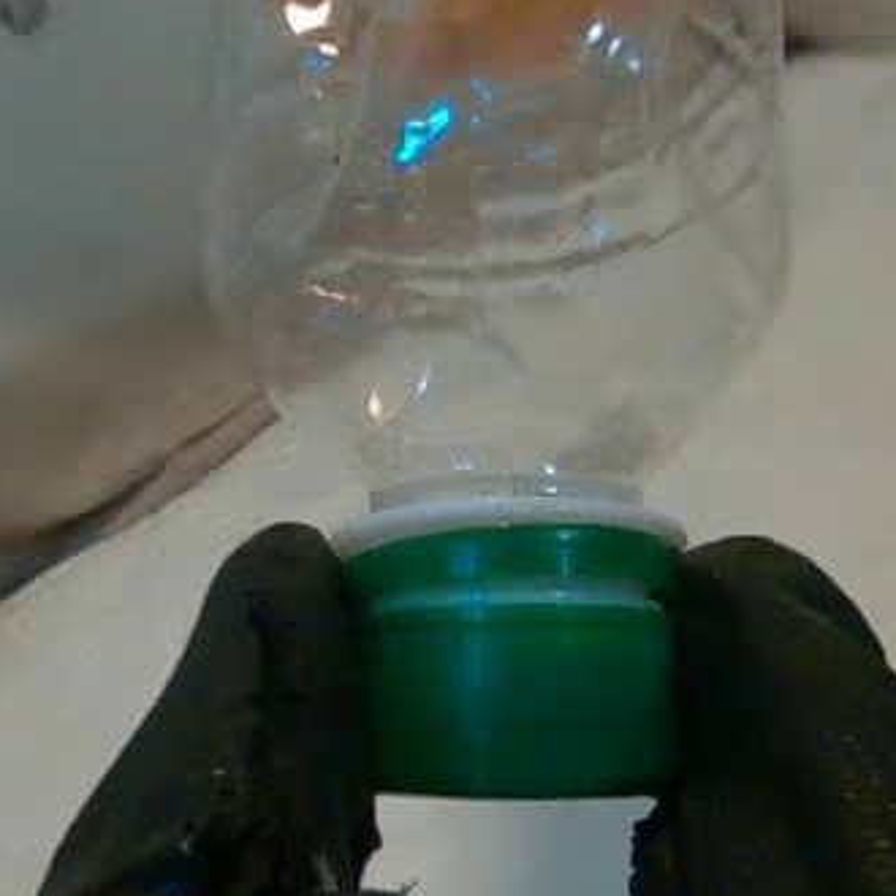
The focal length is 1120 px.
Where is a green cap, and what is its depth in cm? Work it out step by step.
Location: (519, 642)
Opposite edges: (365, 661), (672, 661)
Size in the image = 672 - 365 = 307 px
True size ≈ 2.4 cm
Distance from the camera = focal length · true size / size in the image = 1120 · 2.4 / 307 = 8.8 cm
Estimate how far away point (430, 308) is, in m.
0.11
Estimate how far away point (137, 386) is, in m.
0.52
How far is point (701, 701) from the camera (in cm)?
8.3
